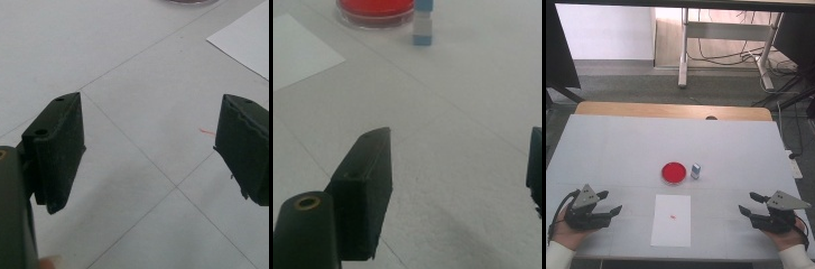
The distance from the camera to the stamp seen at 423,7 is 22 cm.
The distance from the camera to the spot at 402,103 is 20 cm.
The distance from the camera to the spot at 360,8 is 27 cm.
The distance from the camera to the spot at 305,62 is 24 cm.
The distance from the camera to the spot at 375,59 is 24 cm.
